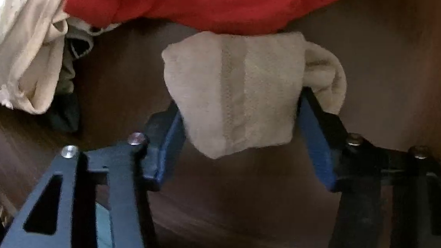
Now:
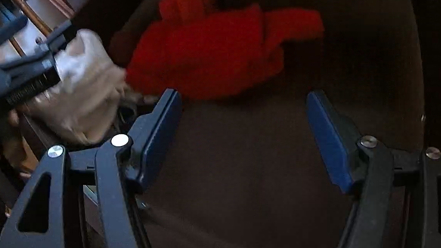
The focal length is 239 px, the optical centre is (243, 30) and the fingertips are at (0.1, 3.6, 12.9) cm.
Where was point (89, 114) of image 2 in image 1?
[28, 69]
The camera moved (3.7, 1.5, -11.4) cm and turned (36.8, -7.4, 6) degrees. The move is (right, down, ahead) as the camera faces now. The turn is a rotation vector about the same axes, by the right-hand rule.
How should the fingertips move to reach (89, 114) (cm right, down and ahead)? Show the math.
In image 1: (28, 69)
Lens distortion: noticeable, but triangulation still works here
Corrected for the turn = (28, 69) rotated by (-36.8, 7.4, -6) degrees = (19, 290)
Shift in y = 290 - 114 = 176 px
Pixels from centre = 290 - 30 = 260 px
Depth = (focal length × move down - pixels from centre × move ahead) / shift = (239 × 1.5 - 260 × (-11.4)) / 176 = (358.5 - (-2964)) / 176 = 3322.5 / 176 = 18.9 cm
Right of the camera ≈ -15.1 cm
Down from the camera ≈ 8.3 cm
Offset = (right, down, depth) - fingertips = (-15.1, 8.3, 18.9) - (0.1, 3.6, 12.9) = (-15.2, 4.7, 6.0) cm
Would the fingertips close on that exact spot? no
